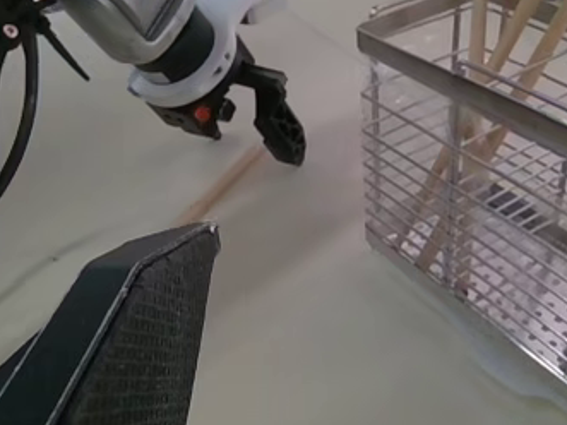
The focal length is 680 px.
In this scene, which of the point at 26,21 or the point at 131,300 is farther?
the point at 26,21

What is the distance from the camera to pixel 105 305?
7.2cm

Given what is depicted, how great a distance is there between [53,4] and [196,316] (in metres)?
0.287

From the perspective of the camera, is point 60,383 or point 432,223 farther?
point 432,223

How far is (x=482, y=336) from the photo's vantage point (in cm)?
34.4

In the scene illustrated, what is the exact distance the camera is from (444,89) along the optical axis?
27.5 cm

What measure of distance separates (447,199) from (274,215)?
0.466 feet

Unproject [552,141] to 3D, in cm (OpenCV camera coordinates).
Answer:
(9.7, -2.6, 23.7)

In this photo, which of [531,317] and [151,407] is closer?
[151,407]

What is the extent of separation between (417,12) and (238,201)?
18.8 centimetres

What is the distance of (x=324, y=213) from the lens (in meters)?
0.436

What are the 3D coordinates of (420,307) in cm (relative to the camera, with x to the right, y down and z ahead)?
(7.5, 5.2, 36.6)

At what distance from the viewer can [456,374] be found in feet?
1.086

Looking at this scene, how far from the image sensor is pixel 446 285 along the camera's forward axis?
1.173ft

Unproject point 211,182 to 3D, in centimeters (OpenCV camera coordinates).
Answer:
(-4.8, -2.0, 46.5)

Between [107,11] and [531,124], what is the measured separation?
211mm

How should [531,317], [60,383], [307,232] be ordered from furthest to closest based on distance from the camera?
1. [307,232]
2. [531,317]
3. [60,383]

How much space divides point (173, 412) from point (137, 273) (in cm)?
1.8

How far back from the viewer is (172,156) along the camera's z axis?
1.603ft

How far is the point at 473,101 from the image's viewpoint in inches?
10.39

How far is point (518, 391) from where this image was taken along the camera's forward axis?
1.045 feet

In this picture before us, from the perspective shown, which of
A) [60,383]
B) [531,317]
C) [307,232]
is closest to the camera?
[60,383]

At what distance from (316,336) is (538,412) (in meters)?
0.117
